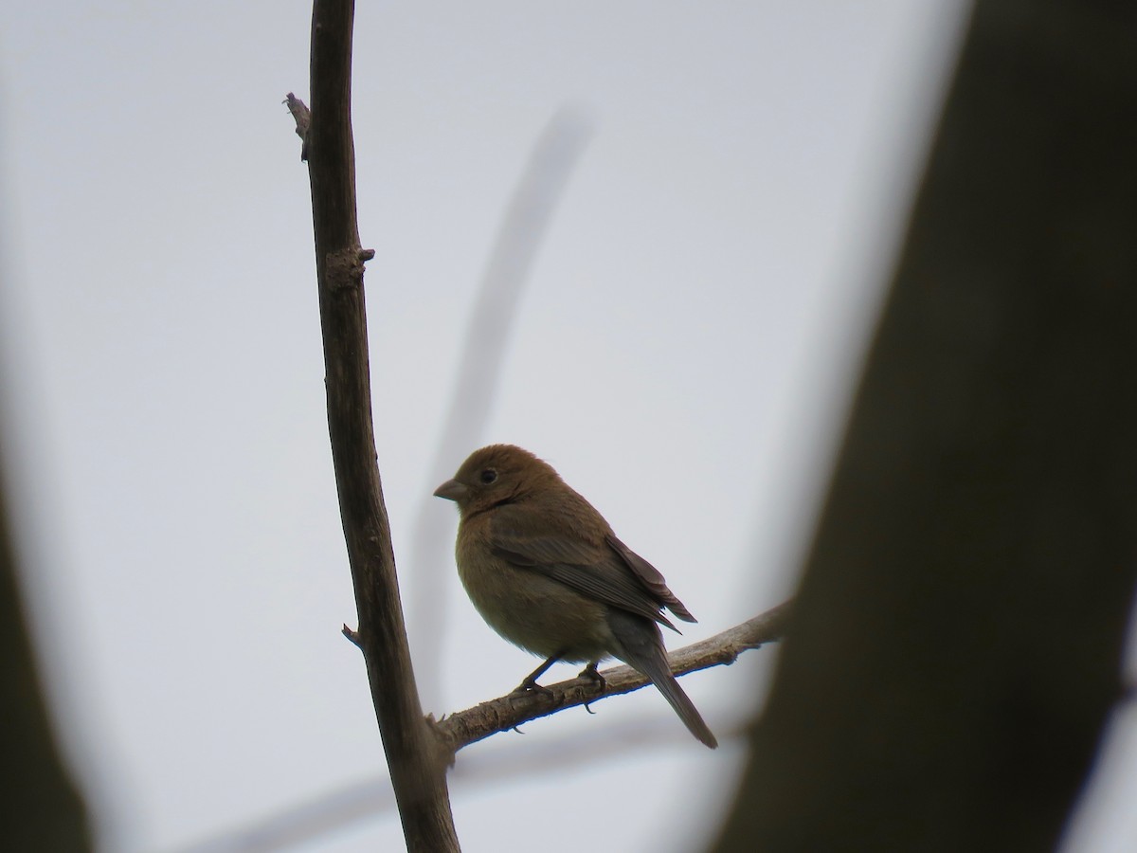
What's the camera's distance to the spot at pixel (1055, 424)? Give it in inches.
10.1 inches

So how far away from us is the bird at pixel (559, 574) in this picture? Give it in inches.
20.7 inches

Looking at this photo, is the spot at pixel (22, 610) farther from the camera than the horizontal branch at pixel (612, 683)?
no

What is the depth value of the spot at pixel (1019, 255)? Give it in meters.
0.261 meters

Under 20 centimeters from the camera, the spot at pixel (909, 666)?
no

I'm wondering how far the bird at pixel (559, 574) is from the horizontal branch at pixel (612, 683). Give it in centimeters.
4.4 centimeters

